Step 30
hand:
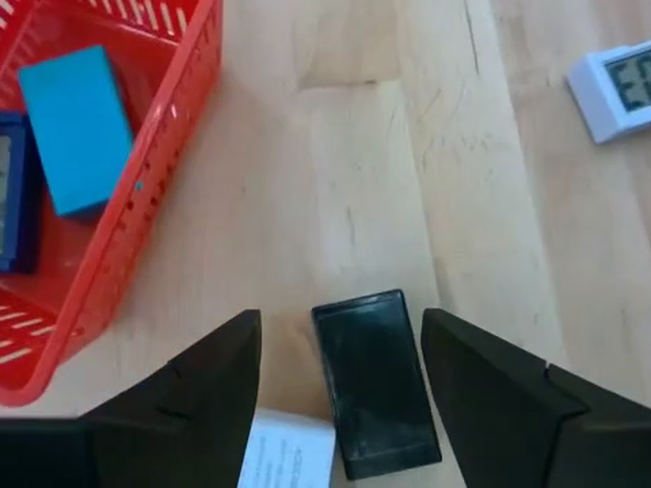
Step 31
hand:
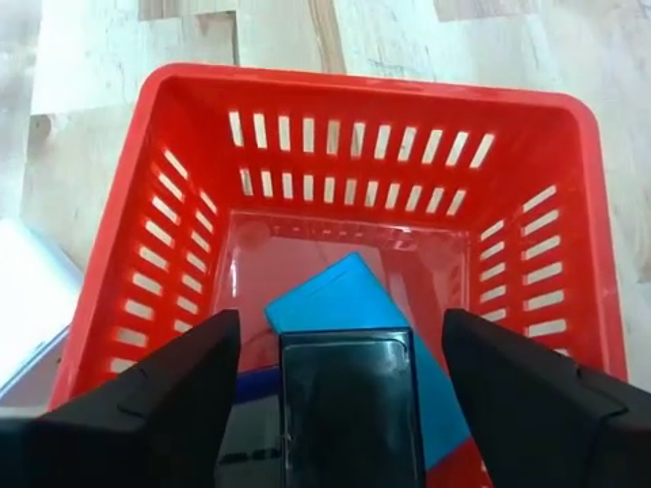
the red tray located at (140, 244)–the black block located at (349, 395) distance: 62mm
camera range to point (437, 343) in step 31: 145mm
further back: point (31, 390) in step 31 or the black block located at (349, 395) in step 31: point (31, 390) in step 31
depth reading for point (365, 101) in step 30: 186mm
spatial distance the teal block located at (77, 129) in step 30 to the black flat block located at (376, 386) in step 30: 142mm
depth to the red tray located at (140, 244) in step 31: 105mm
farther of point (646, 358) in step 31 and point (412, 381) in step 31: point (646, 358) in step 31
